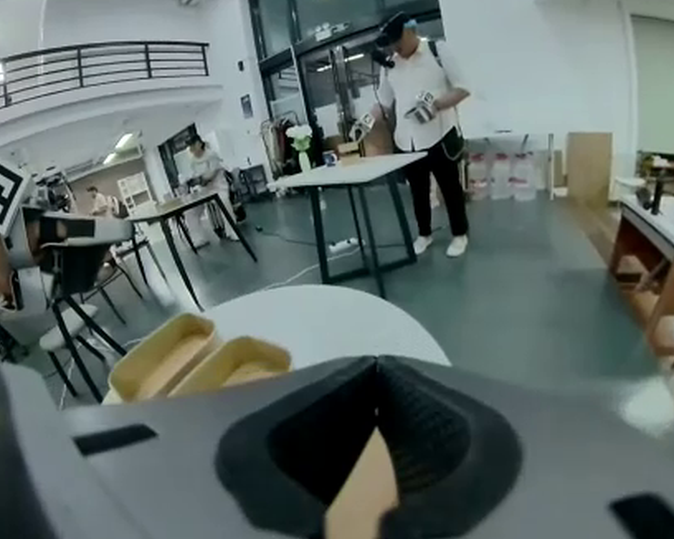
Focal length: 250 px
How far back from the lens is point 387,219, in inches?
Roughly 99in.
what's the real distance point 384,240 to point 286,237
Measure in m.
1.14m
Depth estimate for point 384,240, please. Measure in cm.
211cm or so.
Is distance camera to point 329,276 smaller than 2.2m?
Yes.
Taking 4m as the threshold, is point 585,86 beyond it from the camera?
No.
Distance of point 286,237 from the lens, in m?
It's 2.73m away.
